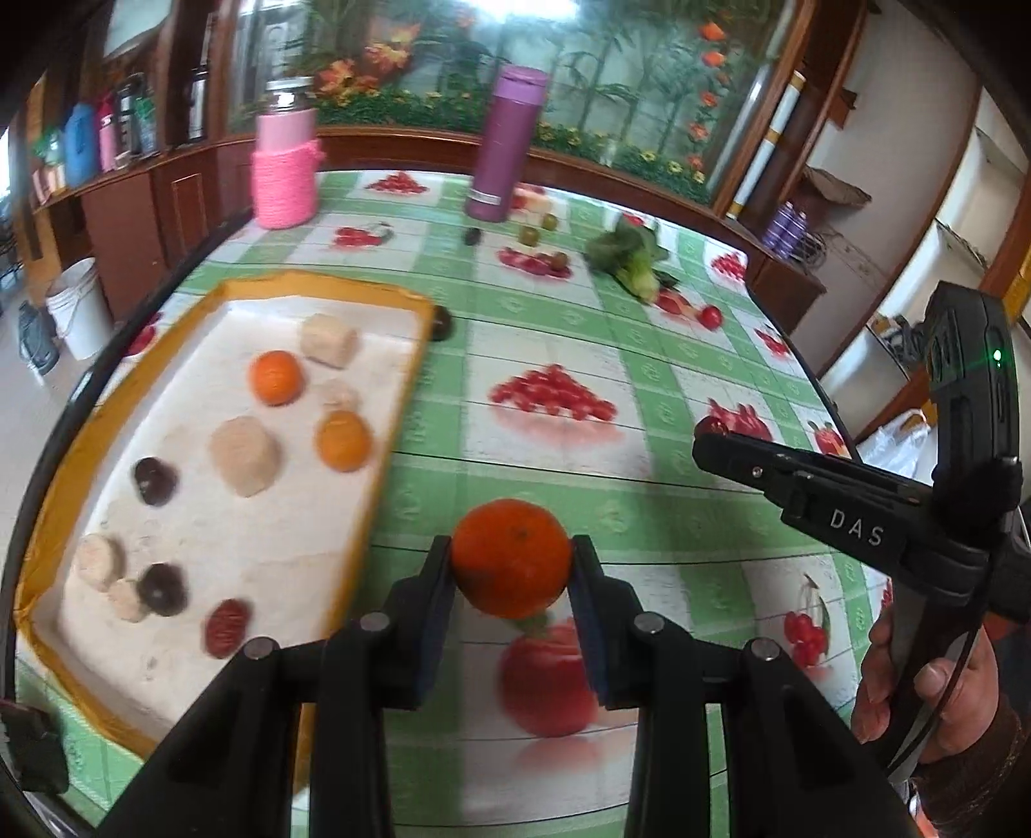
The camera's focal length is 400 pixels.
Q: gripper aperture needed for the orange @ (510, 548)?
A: 3.3 cm
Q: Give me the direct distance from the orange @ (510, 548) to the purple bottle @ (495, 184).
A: 47.7 cm
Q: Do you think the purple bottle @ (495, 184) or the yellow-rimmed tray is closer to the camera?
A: The yellow-rimmed tray
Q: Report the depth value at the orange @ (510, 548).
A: 10.1 cm
